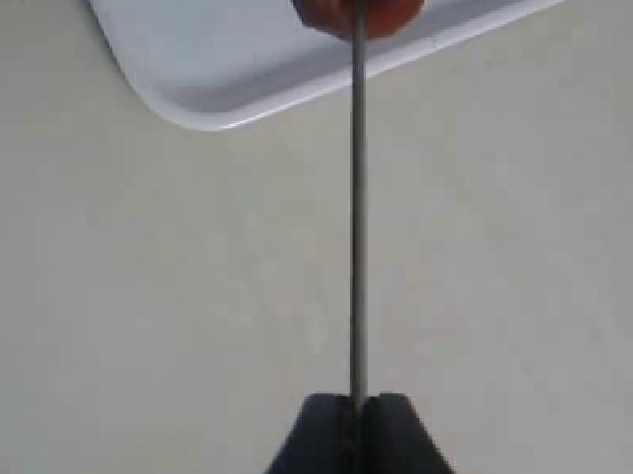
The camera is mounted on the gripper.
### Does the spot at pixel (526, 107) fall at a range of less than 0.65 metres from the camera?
yes

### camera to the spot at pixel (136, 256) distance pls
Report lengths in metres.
0.281 metres

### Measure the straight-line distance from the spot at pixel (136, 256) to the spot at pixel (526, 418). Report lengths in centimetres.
15.6 centimetres

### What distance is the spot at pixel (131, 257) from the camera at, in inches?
11.0 inches

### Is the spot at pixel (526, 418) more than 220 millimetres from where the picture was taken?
yes

